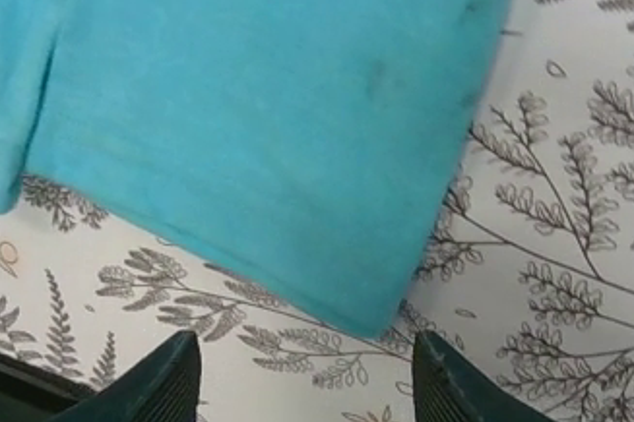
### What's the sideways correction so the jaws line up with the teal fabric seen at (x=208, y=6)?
2.3 cm left

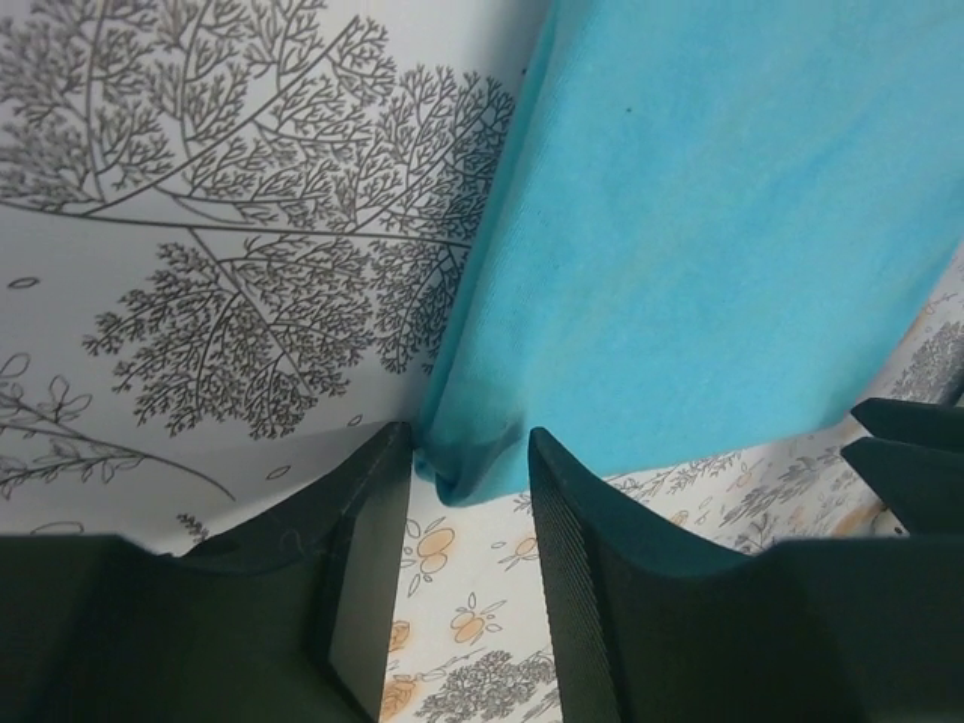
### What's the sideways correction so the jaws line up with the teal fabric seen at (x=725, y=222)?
7.0 cm right

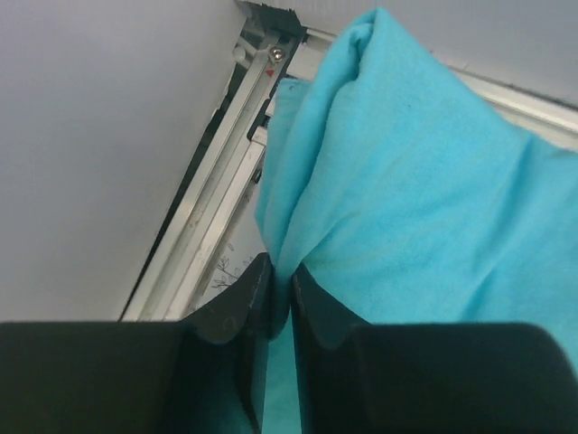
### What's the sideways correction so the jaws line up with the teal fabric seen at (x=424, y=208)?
6.4 cm right

